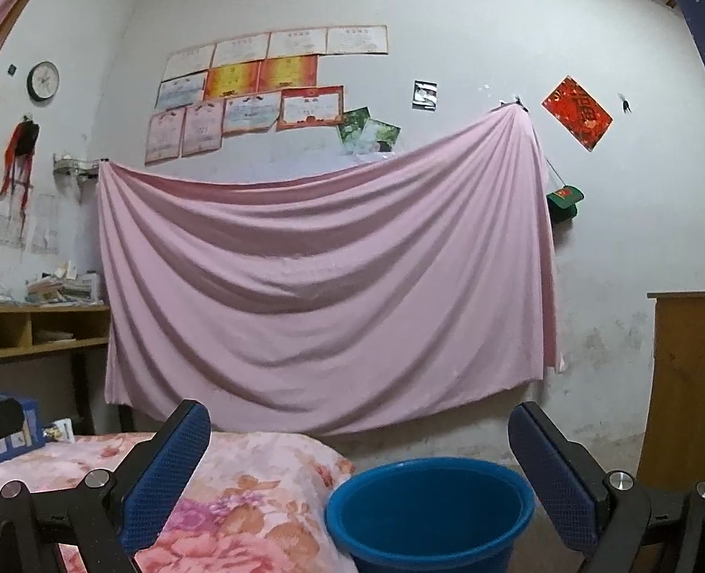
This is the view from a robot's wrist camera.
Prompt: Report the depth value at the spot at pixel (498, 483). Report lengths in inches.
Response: Around 17.2 inches

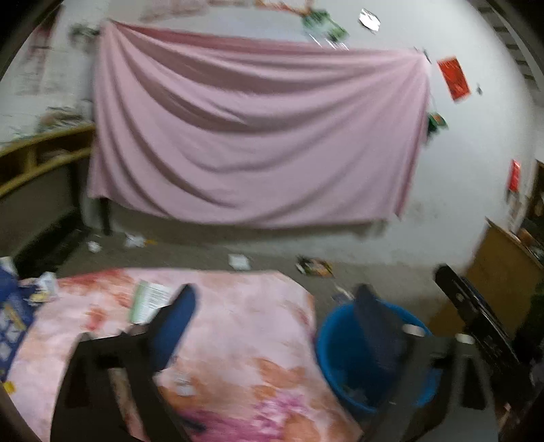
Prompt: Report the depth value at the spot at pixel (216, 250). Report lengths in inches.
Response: Around 48.6 inches

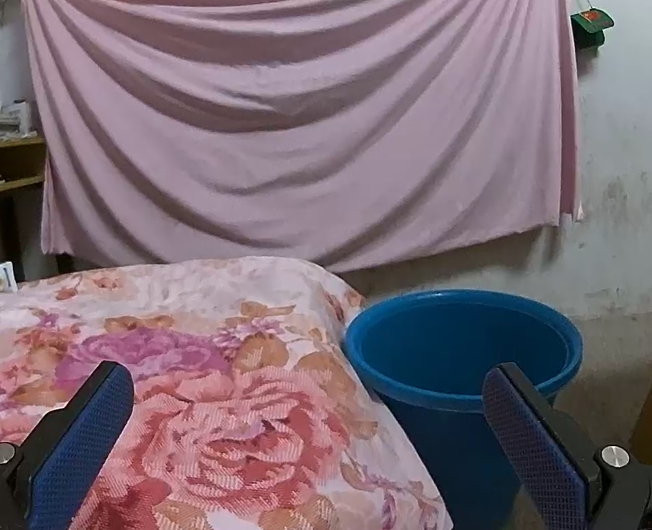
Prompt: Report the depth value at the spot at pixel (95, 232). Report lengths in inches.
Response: Around 48.8 inches

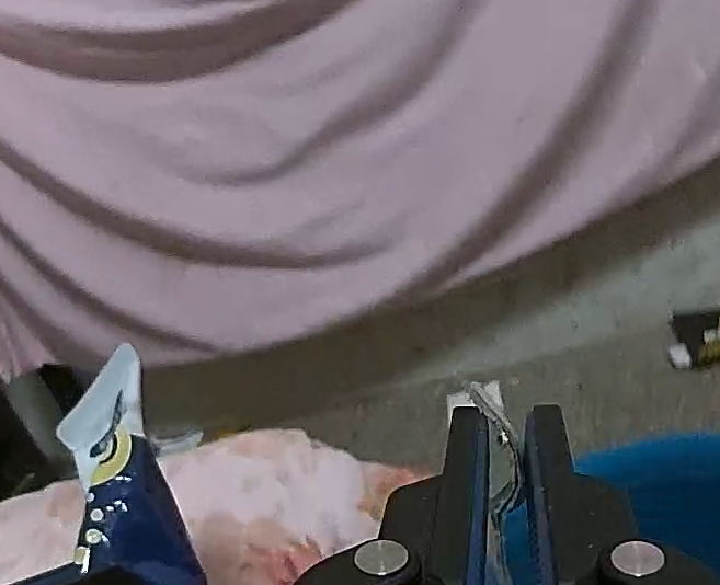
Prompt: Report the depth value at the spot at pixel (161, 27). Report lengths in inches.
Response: Around 39.2 inches

